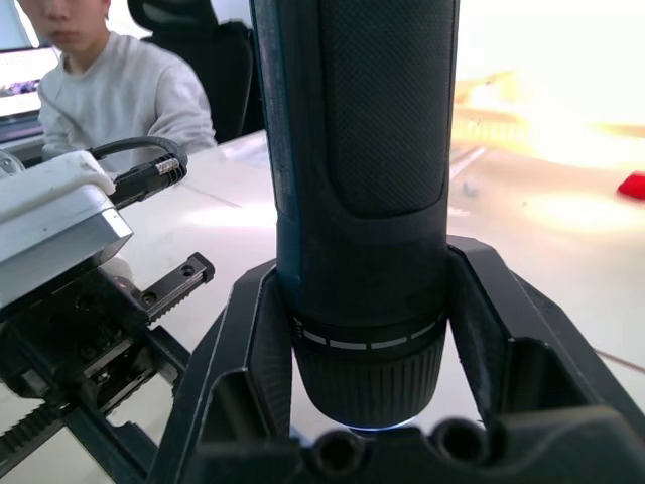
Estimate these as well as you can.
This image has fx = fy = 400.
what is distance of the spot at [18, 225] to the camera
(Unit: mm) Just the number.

88

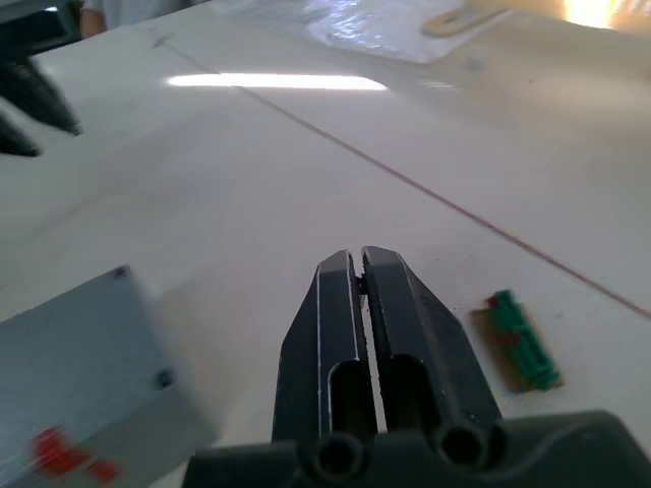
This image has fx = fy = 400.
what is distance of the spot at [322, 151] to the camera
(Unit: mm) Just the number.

318

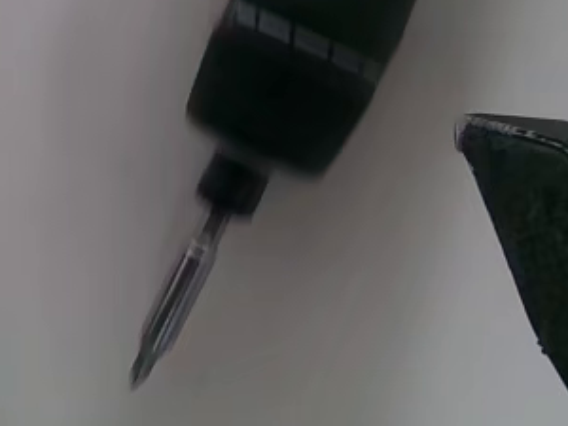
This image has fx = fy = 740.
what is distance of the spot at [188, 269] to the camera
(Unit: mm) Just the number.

182

